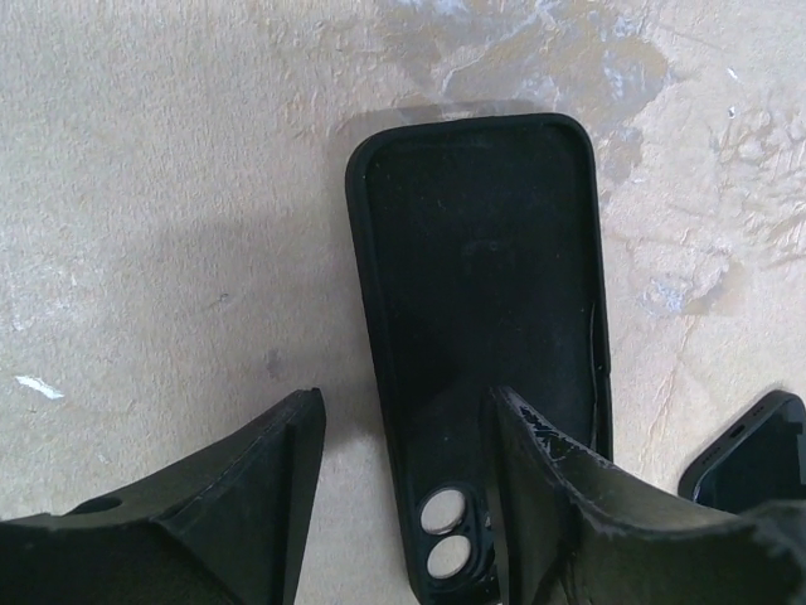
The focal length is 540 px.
Along the approach axis only, how far from the fingertips to the black phone case near (469,189), in inches? Tell me briefly.
Around 1.9 inches to go.
how much do we shift the wrist sideways to center the fingers on the black phone case near (469,189)
(in inches) Tell me briefly.
It comes to 0.7 inches right.
